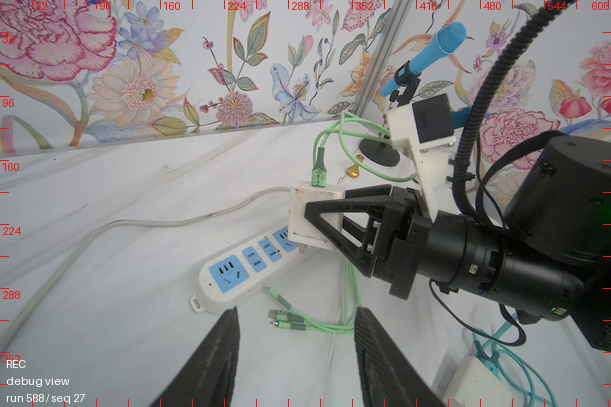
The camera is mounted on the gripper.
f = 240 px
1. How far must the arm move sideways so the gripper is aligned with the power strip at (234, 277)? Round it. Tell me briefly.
It's 7 cm to the left.
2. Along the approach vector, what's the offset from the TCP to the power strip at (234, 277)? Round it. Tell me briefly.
Approximately 13 cm.
